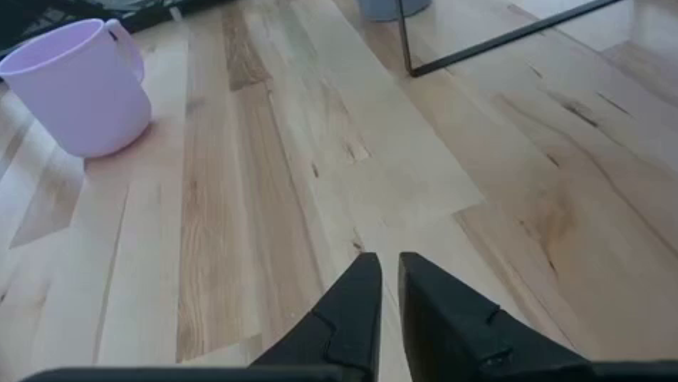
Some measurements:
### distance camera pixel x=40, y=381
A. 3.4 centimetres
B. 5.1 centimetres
A

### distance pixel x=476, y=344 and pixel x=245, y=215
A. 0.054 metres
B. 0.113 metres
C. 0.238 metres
C

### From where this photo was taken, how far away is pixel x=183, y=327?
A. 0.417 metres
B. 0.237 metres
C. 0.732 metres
B

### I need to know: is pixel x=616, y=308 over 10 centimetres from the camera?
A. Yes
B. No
A

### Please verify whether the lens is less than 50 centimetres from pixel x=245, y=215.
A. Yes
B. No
A

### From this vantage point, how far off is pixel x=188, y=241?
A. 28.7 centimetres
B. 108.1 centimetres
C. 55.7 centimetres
A

